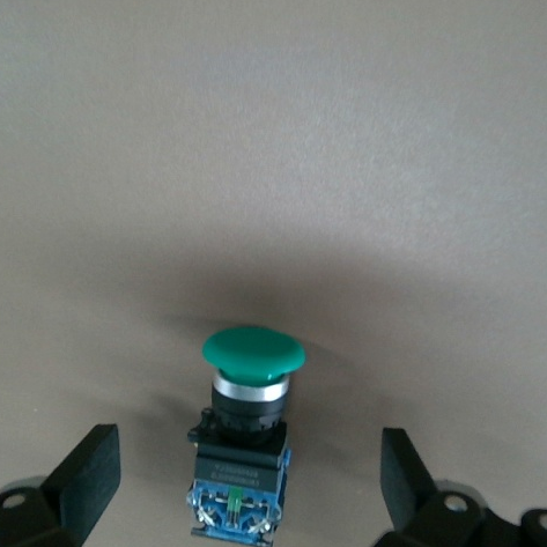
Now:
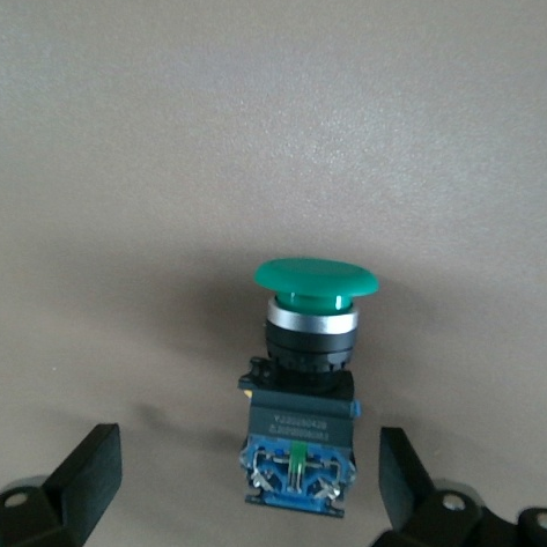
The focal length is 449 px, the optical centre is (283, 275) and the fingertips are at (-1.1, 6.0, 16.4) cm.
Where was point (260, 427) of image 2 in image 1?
[204, 474]
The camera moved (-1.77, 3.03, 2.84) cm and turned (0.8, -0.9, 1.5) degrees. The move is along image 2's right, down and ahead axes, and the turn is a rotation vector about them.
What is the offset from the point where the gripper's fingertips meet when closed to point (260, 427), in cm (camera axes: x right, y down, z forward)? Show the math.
Match in image 1: (204, 474)
Lens distortion: small
With the camera's turn undone = (204, 474) rotated by (-0.8, 0.9, -1.5) degrees = (216, 483)
Shift in y = 483 - 427 = 56 px
Pixels from centre = 483 - 275 = 208 px
Depth = (focal length * move down - pixels from centre * move ahead) / shift = (449 * 3.03 - 208 * 2.84) / 56 = (1360.47 - 590.72) / 56 = 769.75 / 56 = 13.7 cm
Right of the camera = (x - centre x) * depth / focal length = (260 - 283) * 13.7 / 449 = -0.7 cm
Down from the camera = (y - centre y) * depth / focal length = (427 - 275) * 13.7 / 449 = 4.6 cm
From the fingertips = (right, down, depth) - fingertips = (-0.7, 4.6, 13.7) - (-1.1, 6.0, 16.4) = (0.4, -1.4, -2.7) cm
Is that point where the fingertips would close? maybe
